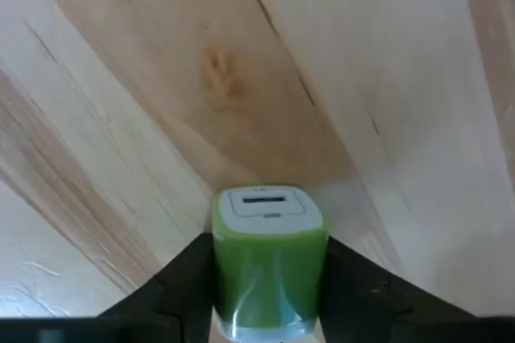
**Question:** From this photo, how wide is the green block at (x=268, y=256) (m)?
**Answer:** 0.027

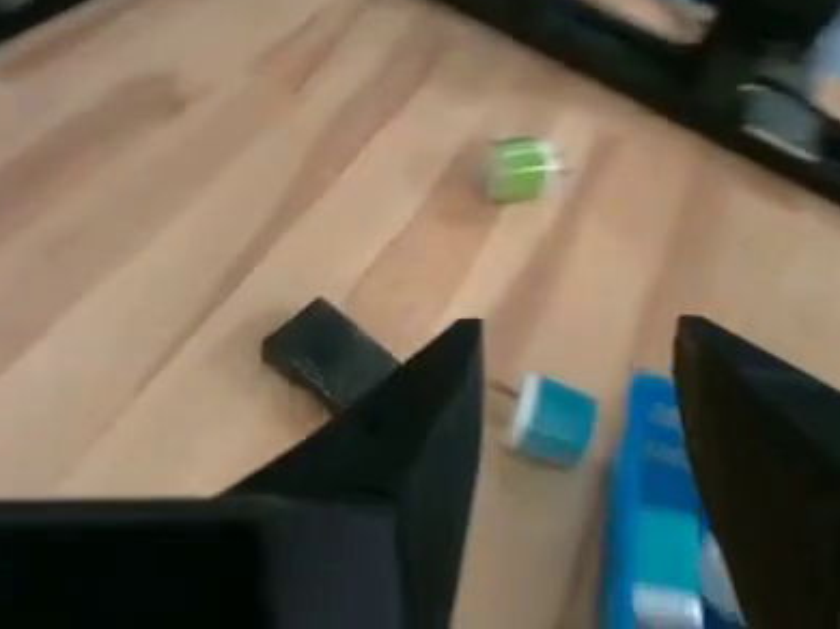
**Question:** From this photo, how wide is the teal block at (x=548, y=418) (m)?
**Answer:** 0.034

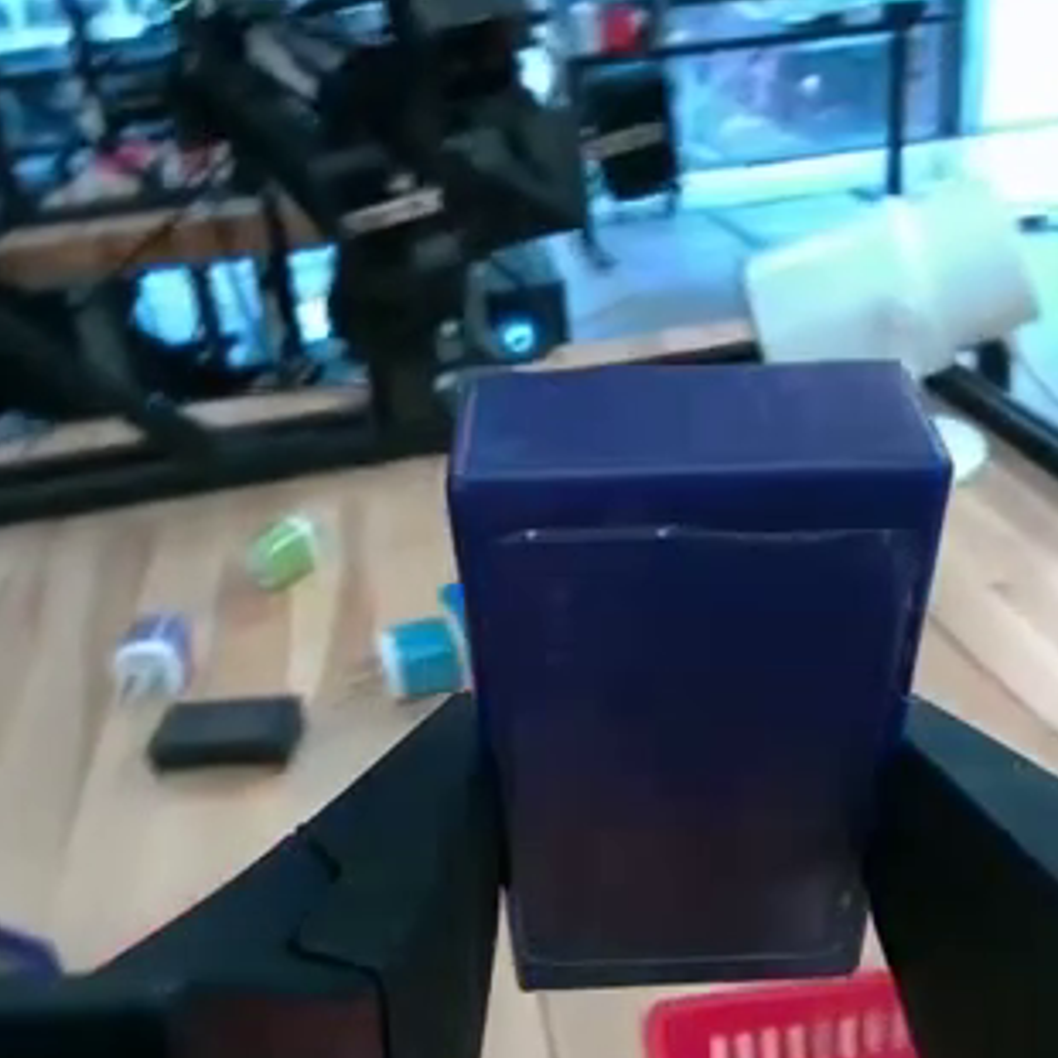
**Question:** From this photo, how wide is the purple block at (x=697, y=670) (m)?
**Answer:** 0.035

